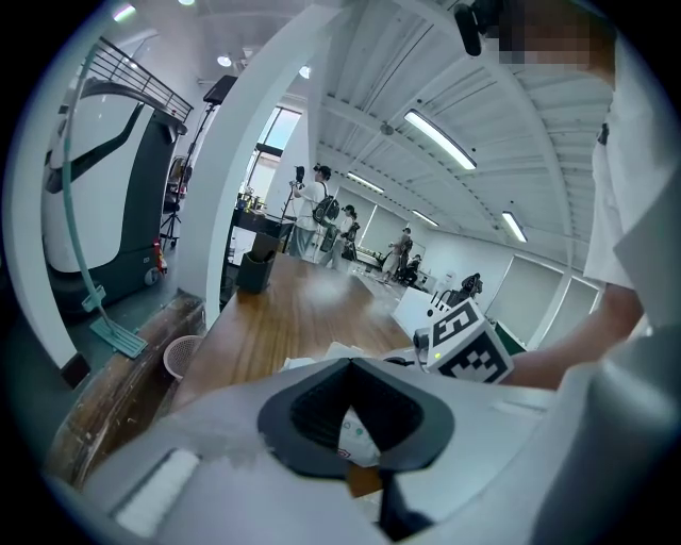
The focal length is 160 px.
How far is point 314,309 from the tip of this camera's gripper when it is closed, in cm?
39.8

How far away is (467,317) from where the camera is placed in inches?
5.36

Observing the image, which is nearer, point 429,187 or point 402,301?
point 402,301

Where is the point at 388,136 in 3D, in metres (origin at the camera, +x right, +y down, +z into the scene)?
(0.682, -2.135, 1.969)

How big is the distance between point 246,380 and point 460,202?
4560mm

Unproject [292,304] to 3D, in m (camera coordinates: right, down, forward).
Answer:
(-0.154, 0.086, 0.458)

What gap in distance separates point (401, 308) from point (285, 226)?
2102 millimetres

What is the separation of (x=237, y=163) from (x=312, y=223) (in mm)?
1378

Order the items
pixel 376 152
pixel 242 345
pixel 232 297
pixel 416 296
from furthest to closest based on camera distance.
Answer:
pixel 376 152
pixel 416 296
pixel 232 297
pixel 242 345

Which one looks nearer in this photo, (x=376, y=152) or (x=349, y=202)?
(x=376, y=152)

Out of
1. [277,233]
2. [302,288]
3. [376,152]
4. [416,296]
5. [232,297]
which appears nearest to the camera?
[232,297]

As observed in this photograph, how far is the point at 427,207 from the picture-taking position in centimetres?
414.8

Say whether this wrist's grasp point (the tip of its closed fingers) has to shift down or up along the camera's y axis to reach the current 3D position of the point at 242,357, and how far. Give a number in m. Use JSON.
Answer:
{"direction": "down", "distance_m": 0.088}

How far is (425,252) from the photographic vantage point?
486.7 cm

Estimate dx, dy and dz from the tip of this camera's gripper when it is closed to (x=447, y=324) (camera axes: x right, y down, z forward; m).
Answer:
(0.107, 0.001, 0.049)

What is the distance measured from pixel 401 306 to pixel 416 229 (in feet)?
9.959

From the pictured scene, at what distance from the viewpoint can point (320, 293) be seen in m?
0.618

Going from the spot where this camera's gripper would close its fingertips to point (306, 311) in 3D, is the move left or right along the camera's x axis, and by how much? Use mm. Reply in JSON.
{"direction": "left", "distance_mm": 118}

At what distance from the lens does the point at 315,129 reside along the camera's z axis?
2.389m

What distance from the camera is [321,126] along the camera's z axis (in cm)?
251.3

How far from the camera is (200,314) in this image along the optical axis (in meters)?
0.830

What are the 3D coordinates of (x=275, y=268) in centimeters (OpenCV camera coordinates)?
(-29.1, -3.0, 64.6)

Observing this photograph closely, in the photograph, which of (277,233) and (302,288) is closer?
(302,288)

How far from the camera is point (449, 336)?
13.7cm

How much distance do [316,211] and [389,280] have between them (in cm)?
322.7

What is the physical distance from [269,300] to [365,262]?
452.4 cm

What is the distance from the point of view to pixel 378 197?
454.9 centimetres
